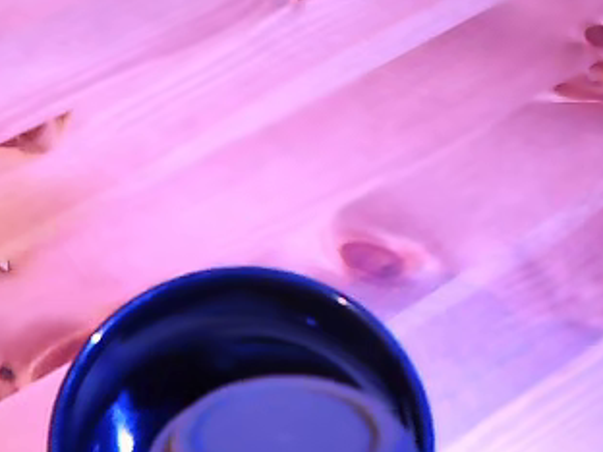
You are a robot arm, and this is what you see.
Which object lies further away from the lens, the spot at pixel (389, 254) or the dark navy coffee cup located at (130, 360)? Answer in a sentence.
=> The spot at pixel (389, 254) sits farther back.
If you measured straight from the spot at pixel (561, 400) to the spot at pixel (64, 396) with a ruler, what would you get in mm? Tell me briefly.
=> roughly 174mm
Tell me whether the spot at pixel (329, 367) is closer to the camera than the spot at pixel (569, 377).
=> Yes.
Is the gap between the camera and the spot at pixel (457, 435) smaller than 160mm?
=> No.
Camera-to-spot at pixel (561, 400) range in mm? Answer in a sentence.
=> Its depth is about 286mm.
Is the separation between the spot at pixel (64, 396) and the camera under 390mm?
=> Yes.
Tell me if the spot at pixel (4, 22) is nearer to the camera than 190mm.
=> No.
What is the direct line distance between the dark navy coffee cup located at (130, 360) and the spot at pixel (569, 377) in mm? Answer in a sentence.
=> That's roughly 157mm.
